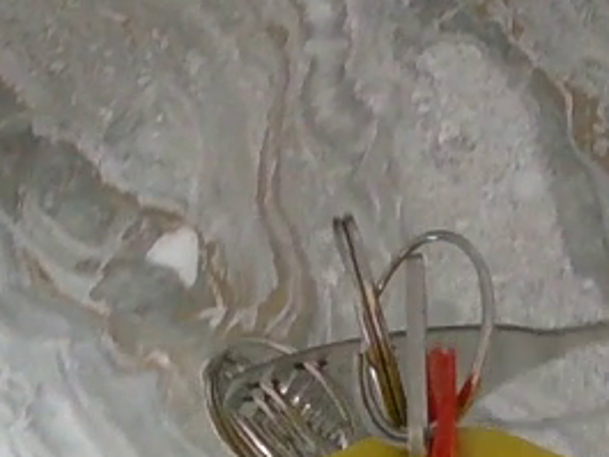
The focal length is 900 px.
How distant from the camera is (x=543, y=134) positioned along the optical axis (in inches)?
12.14

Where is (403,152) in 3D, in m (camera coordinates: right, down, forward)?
(0.036, -0.027, 0.320)

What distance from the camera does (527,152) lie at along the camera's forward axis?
0.308 metres

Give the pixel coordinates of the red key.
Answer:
(437, 391)

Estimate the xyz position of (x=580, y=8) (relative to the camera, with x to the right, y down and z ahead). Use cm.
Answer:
(10.2, -8.1, 31.7)

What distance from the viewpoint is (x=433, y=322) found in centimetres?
30.3

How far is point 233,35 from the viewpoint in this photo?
35.0 centimetres

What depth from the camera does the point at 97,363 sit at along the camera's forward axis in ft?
1.080

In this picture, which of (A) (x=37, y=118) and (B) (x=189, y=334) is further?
(A) (x=37, y=118)

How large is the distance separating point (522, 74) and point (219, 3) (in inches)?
4.87

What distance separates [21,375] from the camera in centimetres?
33.5

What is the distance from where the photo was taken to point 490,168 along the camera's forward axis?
310 mm

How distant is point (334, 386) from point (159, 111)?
0.125m

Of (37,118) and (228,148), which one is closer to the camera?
(228,148)

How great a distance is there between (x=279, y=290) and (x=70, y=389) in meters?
0.080

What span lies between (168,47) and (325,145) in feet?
0.256

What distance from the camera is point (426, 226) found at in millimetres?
311
